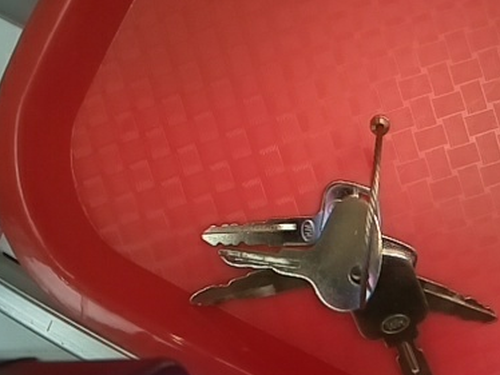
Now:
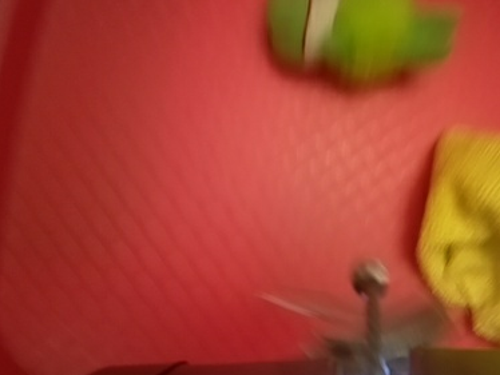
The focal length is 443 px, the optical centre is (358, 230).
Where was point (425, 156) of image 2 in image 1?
out of view
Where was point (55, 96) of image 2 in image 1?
out of view
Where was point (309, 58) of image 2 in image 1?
out of view
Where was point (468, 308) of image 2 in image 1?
out of view
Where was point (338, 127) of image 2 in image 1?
out of view
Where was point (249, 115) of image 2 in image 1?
out of view
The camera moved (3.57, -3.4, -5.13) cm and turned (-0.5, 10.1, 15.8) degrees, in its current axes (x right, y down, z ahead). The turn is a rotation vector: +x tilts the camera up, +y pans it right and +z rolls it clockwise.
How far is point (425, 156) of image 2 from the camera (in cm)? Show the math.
Same point in image 1: out of view, so can't triangulate
Depth ≈ 20.8 cm
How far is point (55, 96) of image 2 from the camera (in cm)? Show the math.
Same point in image 1: out of view, so can't triangulate
Depth ≈ 17.6 cm
